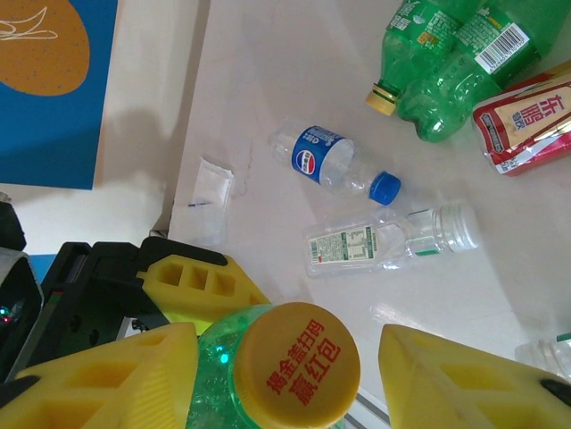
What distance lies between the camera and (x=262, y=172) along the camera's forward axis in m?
0.504

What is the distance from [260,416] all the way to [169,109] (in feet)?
2.318

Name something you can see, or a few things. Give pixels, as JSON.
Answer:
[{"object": "small clear wrapper", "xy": [211, 191]}]

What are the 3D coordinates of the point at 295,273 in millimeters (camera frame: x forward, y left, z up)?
(453, -15, -76)

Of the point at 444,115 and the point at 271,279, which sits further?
the point at 271,279

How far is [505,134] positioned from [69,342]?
284 millimetres

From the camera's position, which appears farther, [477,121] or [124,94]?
[124,94]

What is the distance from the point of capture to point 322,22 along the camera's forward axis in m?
0.438

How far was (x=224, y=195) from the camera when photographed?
22.05 inches

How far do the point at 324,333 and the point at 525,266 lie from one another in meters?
0.268

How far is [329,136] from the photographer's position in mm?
369

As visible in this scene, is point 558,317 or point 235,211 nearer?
point 558,317

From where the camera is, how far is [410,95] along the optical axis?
0.300 m

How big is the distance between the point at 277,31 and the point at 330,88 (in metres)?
0.144

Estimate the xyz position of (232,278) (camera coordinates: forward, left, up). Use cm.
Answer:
(16.2, 2.4, -2.9)

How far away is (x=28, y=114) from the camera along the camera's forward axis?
21.21 inches

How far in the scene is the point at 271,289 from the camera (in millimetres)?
482

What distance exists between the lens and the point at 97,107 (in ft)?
1.983
